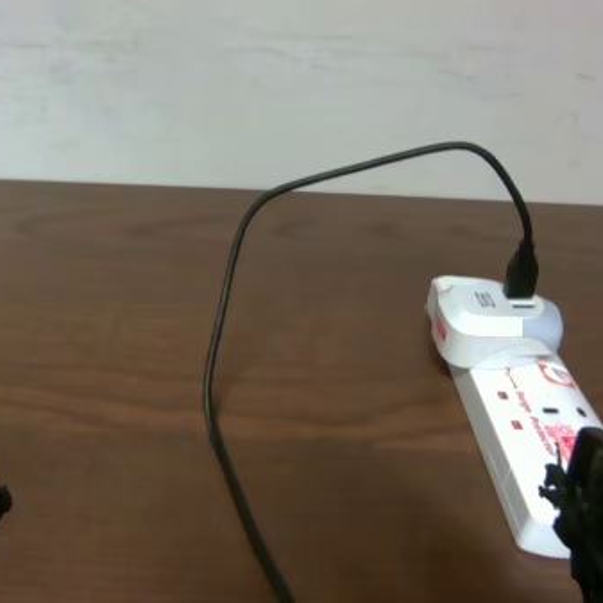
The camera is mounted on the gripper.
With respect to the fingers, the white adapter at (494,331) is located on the right.
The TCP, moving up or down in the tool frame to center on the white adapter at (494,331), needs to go 9 cm down.
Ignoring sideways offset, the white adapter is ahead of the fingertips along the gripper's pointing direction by 22 cm.
